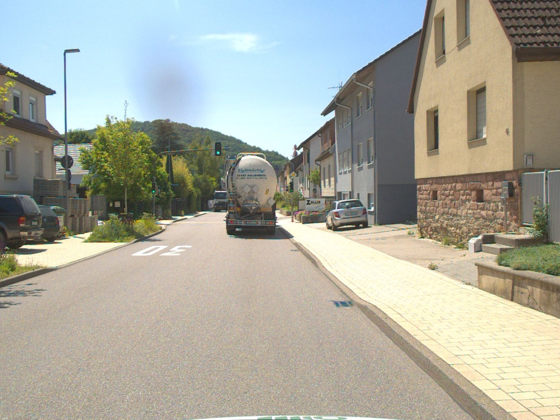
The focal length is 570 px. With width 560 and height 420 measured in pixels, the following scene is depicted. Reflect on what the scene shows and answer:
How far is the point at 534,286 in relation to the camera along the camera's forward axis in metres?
7.40

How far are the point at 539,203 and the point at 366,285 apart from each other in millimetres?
4654

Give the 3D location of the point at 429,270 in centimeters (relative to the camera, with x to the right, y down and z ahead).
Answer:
(304, 117, 1152)

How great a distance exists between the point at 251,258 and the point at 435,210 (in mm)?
6725

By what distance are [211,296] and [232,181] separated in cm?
1683

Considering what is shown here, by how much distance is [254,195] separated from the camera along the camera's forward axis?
87.1 ft

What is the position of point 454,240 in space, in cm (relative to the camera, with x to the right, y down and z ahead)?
(530, 88, 1729)

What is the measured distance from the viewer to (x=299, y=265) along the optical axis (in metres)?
14.9

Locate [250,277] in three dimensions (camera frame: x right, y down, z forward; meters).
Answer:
(-0.65, 1.41, 12.41)

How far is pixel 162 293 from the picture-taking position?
10.0 meters

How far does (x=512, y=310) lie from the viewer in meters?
7.31

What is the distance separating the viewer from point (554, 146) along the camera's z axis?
13.2m

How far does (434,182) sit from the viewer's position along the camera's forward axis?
757 inches

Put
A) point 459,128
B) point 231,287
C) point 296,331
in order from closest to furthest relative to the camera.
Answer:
point 296,331 < point 231,287 < point 459,128

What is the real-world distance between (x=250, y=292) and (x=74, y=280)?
417cm

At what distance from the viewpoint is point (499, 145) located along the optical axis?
14.0 m

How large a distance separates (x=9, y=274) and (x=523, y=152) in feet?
38.5

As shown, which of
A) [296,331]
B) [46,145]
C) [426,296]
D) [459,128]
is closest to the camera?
[296,331]

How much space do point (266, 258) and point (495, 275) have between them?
29.8 ft

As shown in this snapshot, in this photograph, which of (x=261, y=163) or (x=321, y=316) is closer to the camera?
(x=321, y=316)

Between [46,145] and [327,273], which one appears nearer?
[327,273]

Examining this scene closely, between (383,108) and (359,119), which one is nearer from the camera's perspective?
(383,108)

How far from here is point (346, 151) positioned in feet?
122
